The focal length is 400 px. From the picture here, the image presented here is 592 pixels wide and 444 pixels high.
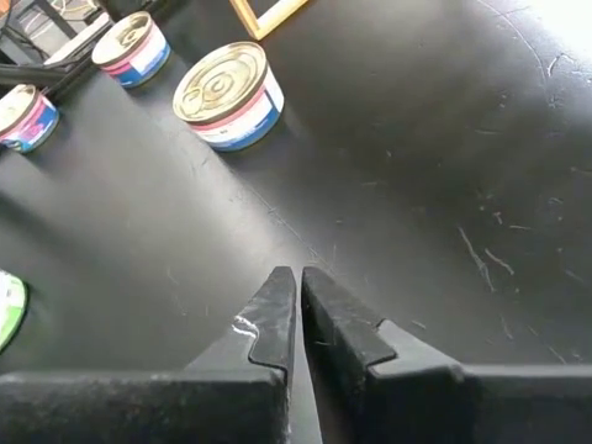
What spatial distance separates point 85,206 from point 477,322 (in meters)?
0.36

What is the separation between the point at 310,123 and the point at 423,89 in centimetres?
8.6

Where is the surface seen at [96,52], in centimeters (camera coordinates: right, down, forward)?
(-24.6, -20.9, 47.4)

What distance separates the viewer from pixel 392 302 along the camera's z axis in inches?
8.75

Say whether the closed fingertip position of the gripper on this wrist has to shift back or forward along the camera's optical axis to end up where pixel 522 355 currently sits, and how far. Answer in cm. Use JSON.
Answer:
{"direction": "forward", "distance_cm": 7.8}

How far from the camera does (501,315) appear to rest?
19.9 centimetres

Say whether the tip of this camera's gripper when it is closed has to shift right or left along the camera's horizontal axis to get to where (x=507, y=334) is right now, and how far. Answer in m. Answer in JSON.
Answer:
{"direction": "right", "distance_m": 0.096}

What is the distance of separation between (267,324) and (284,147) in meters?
0.26

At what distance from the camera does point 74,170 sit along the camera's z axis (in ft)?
1.43

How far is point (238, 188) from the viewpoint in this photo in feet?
1.03

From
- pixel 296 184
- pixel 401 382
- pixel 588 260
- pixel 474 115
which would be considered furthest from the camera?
pixel 296 184

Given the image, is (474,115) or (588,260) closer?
(588,260)

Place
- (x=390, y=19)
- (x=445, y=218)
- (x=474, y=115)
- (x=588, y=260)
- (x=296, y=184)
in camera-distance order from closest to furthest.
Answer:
(x=588, y=260)
(x=445, y=218)
(x=474, y=115)
(x=296, y=184)
(x=390, y=19)

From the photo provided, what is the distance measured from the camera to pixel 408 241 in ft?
0.78

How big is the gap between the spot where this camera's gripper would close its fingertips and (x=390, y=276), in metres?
0.13

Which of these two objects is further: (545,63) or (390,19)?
(390,19)

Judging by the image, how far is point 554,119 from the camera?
240 mm

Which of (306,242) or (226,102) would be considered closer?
(306,242)

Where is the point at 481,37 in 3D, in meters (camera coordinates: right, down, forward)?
(0.132, -0.131, 0.294)

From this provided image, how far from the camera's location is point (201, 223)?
31.1cm

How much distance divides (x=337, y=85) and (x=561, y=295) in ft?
0.71

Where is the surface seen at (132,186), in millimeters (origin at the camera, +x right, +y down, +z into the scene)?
(-157, -34, 374)

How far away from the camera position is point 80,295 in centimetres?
32.6

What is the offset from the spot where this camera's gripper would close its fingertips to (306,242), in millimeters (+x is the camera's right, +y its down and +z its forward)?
(4, -5, 154)

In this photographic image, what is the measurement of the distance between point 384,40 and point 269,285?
0.997 ft

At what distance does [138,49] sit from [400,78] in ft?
1.01

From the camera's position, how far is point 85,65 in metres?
0.56
